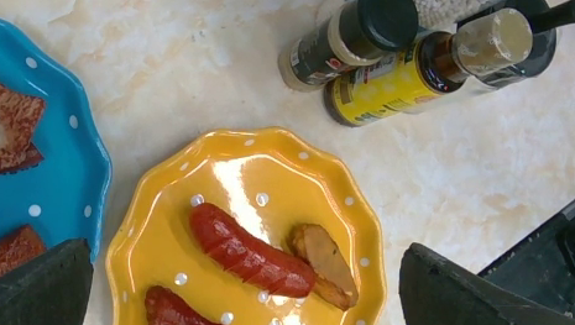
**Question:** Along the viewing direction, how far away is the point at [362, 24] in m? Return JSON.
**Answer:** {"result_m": 0.303}

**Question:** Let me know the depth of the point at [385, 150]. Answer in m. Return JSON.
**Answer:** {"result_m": 0.428}

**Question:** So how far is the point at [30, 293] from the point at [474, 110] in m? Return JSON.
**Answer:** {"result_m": 0.434}

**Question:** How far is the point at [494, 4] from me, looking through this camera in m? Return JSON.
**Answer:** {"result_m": 0.308}

